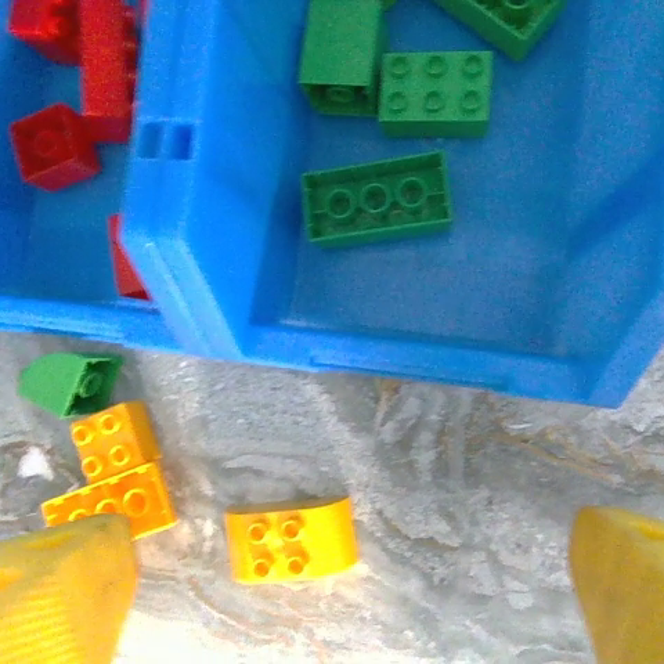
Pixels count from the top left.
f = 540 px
To get to the green lego at pixel (x=71, y=383) in this view, which way must the green brick at pixel (x=393, y=199) slide, left or right?
A) right B) left
B

To put the green brick at pixel (x=393, y=199) at the green lego at pixel (x=71, y=383), which way in the frame must it move? Choose up or down.
A) down B) up
A

